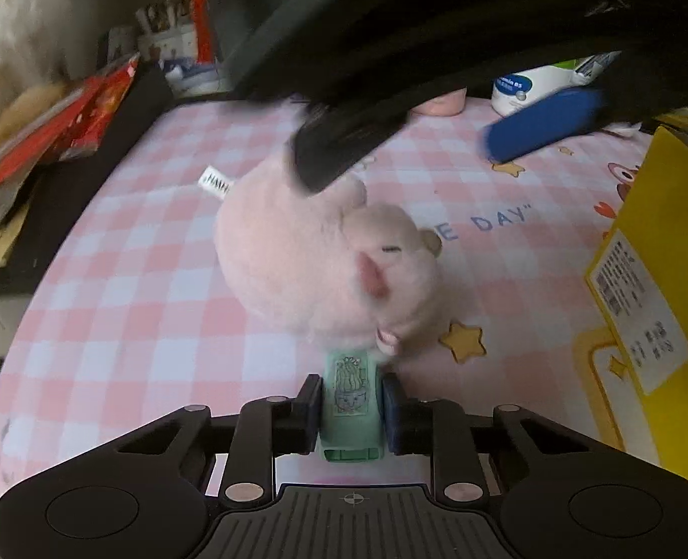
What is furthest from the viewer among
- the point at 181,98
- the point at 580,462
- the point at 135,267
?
the point at 181,98

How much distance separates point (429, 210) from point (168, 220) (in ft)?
0.628

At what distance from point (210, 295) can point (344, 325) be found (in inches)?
4.11

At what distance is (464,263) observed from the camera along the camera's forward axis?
8.74 inches

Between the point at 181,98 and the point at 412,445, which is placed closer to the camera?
the point at 412,445

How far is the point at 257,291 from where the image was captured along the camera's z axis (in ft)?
0.481

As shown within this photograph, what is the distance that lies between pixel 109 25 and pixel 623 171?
797 millimetres

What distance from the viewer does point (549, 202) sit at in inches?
10.58

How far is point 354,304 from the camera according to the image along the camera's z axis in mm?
134

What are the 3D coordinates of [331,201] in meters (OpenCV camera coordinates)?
(-0.005, -0.030, 0.143)

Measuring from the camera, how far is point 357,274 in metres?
0.131

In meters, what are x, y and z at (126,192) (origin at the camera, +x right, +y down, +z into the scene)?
(-0.195, -0.079, 0.289)

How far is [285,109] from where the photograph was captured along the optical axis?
1.273ft

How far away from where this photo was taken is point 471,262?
0.728ft

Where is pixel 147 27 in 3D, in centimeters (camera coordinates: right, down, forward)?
(-33.7, -43.1, 46.6)

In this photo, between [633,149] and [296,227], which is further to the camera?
[633,149]

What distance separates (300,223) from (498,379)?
0.391 feet

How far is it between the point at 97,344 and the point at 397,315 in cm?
17.3

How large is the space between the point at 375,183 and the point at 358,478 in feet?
0.691

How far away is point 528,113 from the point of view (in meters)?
0.122

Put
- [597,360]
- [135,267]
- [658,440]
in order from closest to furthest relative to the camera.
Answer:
[658,440], [597,360], [135,267]

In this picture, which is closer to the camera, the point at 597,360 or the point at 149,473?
the point at 149,473

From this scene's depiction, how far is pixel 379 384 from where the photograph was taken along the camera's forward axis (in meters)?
0.135
